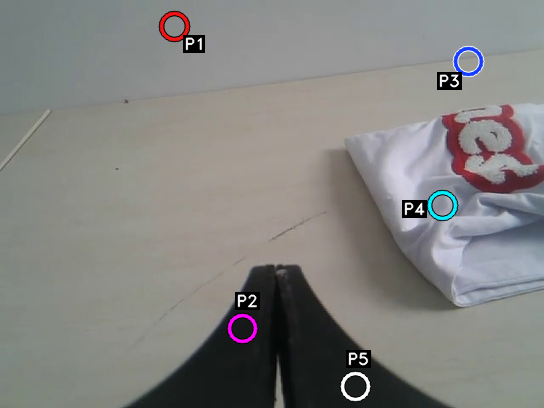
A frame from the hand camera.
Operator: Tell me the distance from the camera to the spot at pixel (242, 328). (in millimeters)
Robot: 83
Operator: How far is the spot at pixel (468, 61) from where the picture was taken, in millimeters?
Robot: 645
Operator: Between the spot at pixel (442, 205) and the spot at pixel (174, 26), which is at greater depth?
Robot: spot at pixel (174, 26)
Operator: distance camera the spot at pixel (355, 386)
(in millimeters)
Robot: 63
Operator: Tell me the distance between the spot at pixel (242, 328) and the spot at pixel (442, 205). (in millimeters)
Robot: 312
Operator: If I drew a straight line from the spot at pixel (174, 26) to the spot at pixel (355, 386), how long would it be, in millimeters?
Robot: 620
